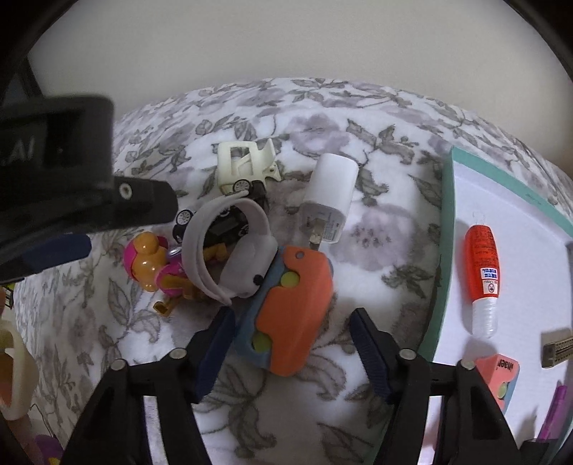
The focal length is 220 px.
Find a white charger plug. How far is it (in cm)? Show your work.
Position in the image: (325, 205)
Endpoints: (305, 195), (349, 209)
Span in the image = √((349 − 305)² + (209 − 195)²) = 46 px
Physical span ≈ 2.5 cm
Depth = focal length × physical span / span in the image = 220 × 2.5 / 46 = 12.0 cm
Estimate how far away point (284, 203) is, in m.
0.168
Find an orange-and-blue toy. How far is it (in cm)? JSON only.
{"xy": [277, 331], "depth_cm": 10.5}
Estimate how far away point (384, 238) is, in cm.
14.2
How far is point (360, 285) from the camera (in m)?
0.131
